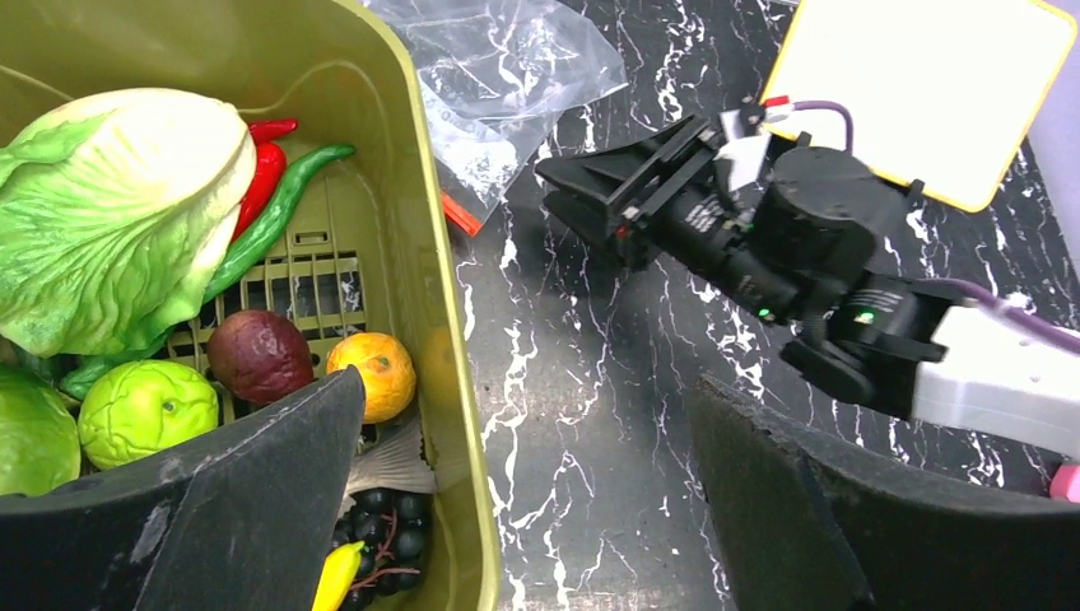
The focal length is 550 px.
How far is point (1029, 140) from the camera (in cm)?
72.0
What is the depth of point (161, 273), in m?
0.306
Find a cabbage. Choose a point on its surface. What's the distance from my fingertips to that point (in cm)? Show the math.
Where the fingertips would meet: pixel (522, 380), depth ~ 14.9 cm
Cabbage: pixel (129, 166), depth ~ 28.2 cm
Forward = object depth - fingertip depth = 28.2 - 14.9 = 13.3 cm
Right of the fingertips ~ -20.6 cm
Down from the fingertips ~ -9.4 cm
Distance = sqrt(forward**2 + right**2 + down**2) = sqrt(13.3**2 + (-20.6)**2 + (-9.4)**2) = 26.3 cm
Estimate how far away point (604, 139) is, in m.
0.536
